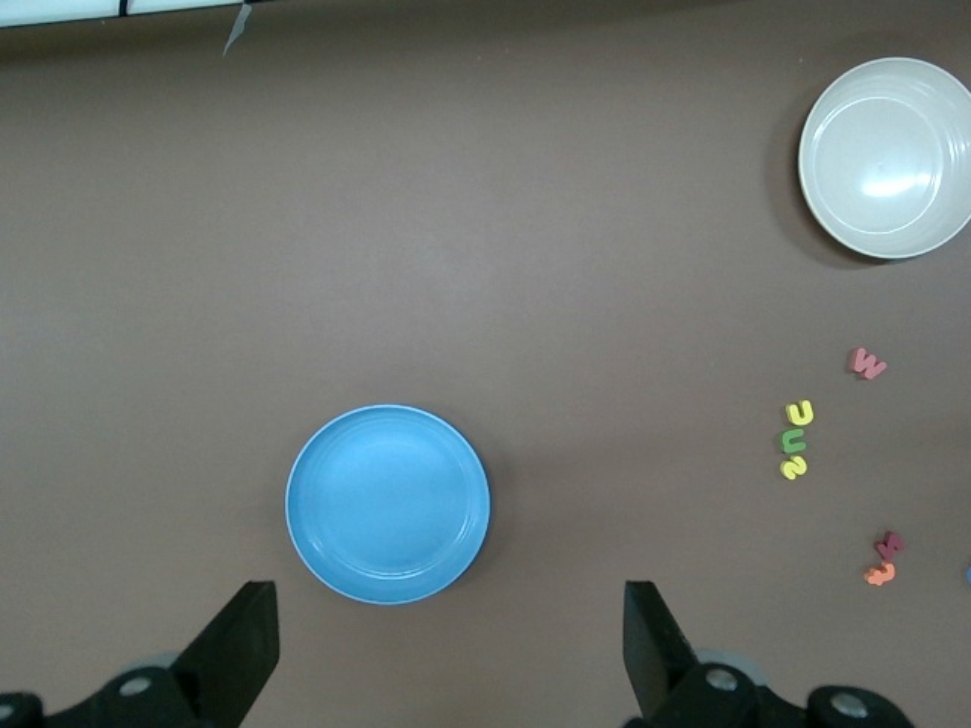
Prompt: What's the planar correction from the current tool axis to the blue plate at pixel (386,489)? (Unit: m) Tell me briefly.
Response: Move the gripper 0.095 meters left and 0.094 meters down.

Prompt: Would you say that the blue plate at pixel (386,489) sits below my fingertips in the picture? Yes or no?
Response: No.

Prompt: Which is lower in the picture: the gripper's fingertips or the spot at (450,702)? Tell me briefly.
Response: In the picture, the spot at (450,702) appears lower than the gripper's fingertips.

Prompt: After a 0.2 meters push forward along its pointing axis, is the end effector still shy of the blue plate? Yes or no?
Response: Yes.

